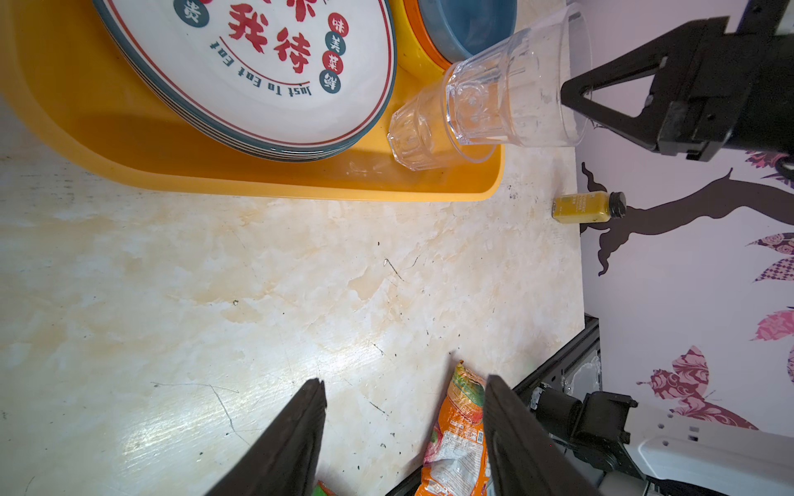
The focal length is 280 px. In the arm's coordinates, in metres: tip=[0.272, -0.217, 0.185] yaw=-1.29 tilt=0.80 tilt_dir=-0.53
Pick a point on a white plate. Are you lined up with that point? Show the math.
White plate: at (304, 102)
Spot straight below the gripper: (272, 311)
Offset right in the image ≈ 0.013 m
Offset up in the image ≈ 0.160 m
Image right, in the arm's axes = (cos(yaw), sin(yaw)) = (cos(-1.29), sin(-1.29)) = (0.277, -0.961)
Image up, in the arm's axes = (-sin(yaw), cos(yaw)) = (0.961, 0.277)
Move = offset right × image right + offset up × image up = 0.013 × (0.277, -0.961) + 0.160 × (0.961, 0.277) = (0.157, 0.032) m
Target = tip + move = (0.272, -0.217) + (0.157, 0.032) = (0.429, -0.185) m
Length of the move = √(0.157² + 0.032²) = 0.160 m
Lined up (within 0.02 m)? 0.160 ≥ 0.02, so no
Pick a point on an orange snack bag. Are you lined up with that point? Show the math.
Orange snack bag: at (456, 470)
Spot straight below the gripper: (272, 311)
Offset right in the image ≈ 0.202 m
Offset up in the image ≈ -0.196 m
Image right, in the arm's axes = (cos(yaw), sin(yaw)) = (cos(-1.29), sin(-1.29)) = (0.277, -0.961)
Image up, in the arm's axes = (-sin(yaw), cos(yaw)) = (0.961, 0.277)
Move = offset right × image right + offset up × image up = 0.202 × (0.277, -0.961) + (-0.196) × (0.961, 0.277) = (-0.132, -0.248) m
Target = tip + move = (0.272, -0.217) + (-0.132, -0.248) = (0.140, -0.465) m
Length of the move = √((-0.132)² + (-0.248)²) = 0.281 m
Lined up (within 0.02 m)? 0.281 ≥ 0.02, so no
